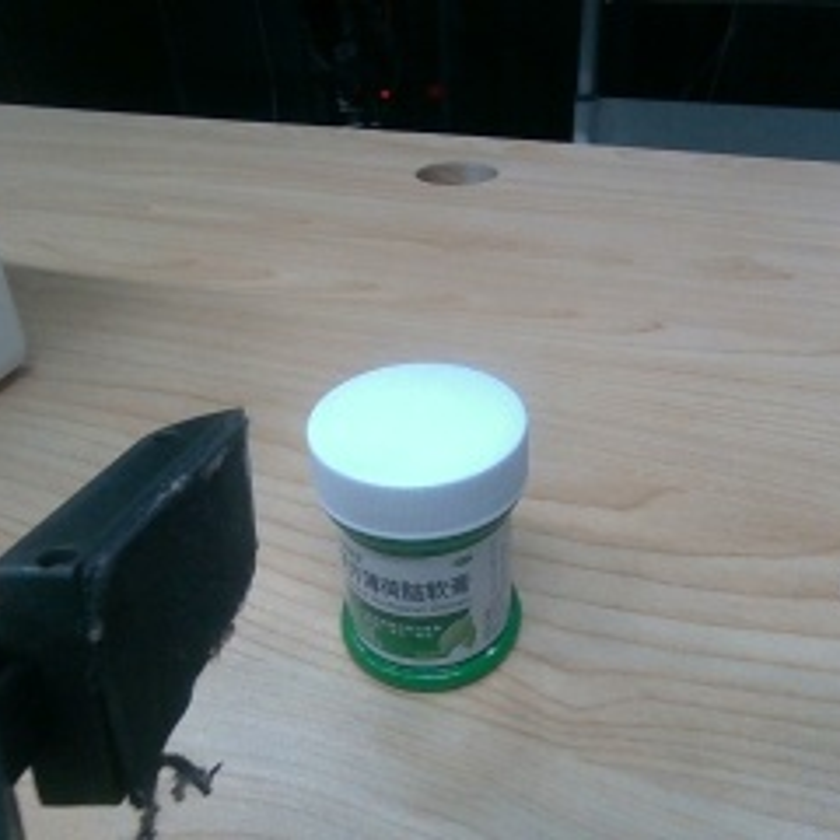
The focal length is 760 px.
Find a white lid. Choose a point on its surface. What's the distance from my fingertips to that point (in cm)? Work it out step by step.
Where the fingertips would meet: at (538, 463), depth ≈ 11.2 cm
White lid: at (421, 425), depth ≈ 13.6 cm
Forward = object depth - fingertip depth = 13.6 - 11.2 = 2.4 cm
Right of the fingertips ≈ -1.9 cm
Down from the fingertips ≈ -0.5 cm
Straight-line distance = √(forward² + right² + down²) = √(2.4² + (-1.9)² + (-0.5)²) = 3.1 cm
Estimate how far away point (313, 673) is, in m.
0.158
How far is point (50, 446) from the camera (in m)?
0.226
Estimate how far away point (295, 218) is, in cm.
39.0
